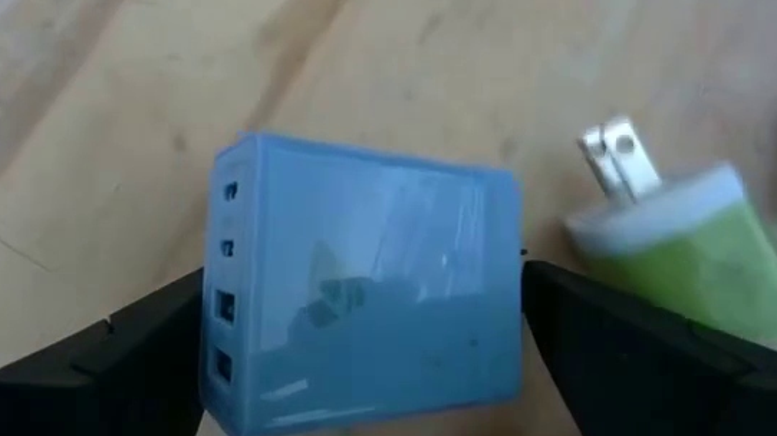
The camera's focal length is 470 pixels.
fingertip-to-green charger near (675, 245) displacement: Right by 2 inches; up by 1 inch; back by 1 inch
